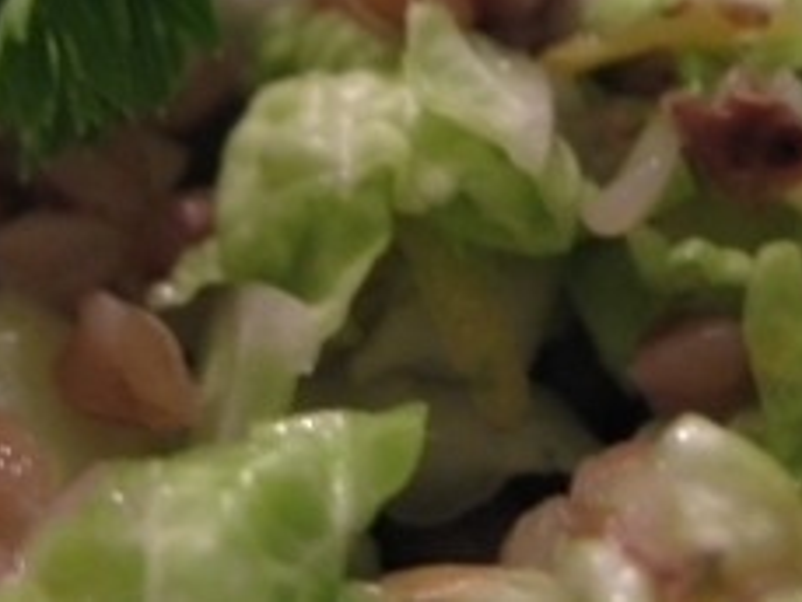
Seen from the camera, the light green lettuce piece at pixel (393, 225) lies at a depth of 14.8 centimetres.
The surface at (253, 383) is at a depth of 14.4 centimetres.
distance from the surface at (64, 75) to the light green lettuce piece at pixel (393, 225) is roughly 1.7 centimetres
The picture puts the surface at (628, 169) at a depth of 14.8 centimetres.
The surface at (64, 75) appears at a camera distance of 14.7 centimetres.
